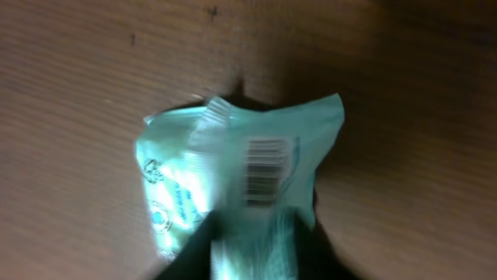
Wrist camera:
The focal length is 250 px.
Looking at the wrist feed, should the fingers be moved up or down to point at the pale green wipes pack? Answer: up
How far must I translate sideways so my jaws align with the pale green wipes pack in cm? Count left as positive. Answer: 0.6
Approach-axis distance from fingertips to the pale green wipes pack, please. In cm, please. Answer: 0.6
